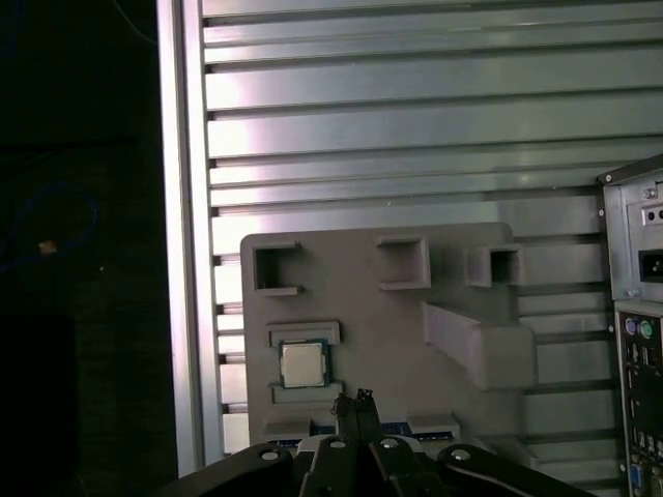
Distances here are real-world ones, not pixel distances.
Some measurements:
Operator: Please determine how far apart point (x=48, y=195) and point (x=416, y=60) are. Tell me briefly.
Robot: Looks like 49.6 in.
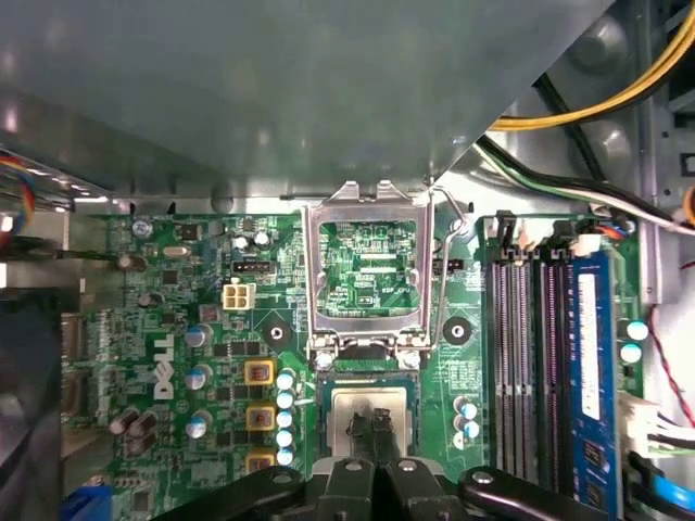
Operator: Please determine how far apart point (x=496, y=164) and point (x=24, y=118) are. Tell me briefly.
Robot: Looks like 6.2 in.
